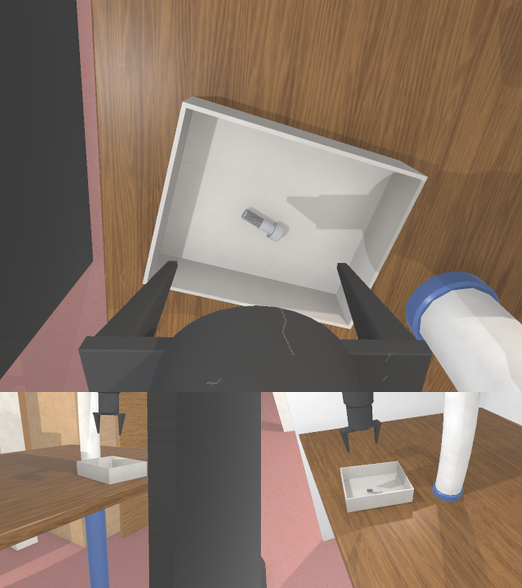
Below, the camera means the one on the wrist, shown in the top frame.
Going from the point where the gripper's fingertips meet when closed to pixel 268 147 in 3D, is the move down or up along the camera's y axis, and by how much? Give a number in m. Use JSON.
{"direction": "up", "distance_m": 0.075}

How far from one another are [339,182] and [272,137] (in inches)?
2.86

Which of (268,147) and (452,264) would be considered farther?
(452,264)

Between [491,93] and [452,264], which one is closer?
[491,93]

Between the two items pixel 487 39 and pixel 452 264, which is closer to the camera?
pixel 487 39

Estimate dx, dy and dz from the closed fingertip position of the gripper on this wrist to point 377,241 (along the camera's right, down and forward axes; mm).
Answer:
(102, 5, 123)

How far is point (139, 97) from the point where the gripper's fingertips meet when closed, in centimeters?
17.6

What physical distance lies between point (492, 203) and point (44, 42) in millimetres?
936

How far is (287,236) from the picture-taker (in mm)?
307

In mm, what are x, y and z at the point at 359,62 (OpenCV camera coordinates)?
(78, -105, 258)

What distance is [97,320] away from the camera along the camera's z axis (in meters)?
1.280

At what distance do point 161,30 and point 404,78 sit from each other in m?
0.193

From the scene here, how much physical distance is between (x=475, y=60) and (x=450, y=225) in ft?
0.478

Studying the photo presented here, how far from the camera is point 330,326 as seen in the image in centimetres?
35.2

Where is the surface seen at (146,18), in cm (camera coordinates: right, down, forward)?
(-8.4, -13.0, 24.0)

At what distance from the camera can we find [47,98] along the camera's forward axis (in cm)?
80.6

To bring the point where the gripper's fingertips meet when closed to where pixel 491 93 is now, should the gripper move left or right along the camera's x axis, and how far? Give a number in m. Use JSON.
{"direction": "right", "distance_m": 0.192}

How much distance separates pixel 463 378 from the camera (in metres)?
0.263

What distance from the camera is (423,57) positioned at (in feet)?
0.848

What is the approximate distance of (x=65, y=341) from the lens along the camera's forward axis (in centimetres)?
131.0

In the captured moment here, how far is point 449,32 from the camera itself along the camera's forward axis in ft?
0.831

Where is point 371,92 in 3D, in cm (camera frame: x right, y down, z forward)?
(9.0, -8.4, 26.7)

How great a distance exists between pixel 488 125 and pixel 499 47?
0.062 meters

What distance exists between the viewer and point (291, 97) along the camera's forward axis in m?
0.265

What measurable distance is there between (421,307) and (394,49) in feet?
0.791
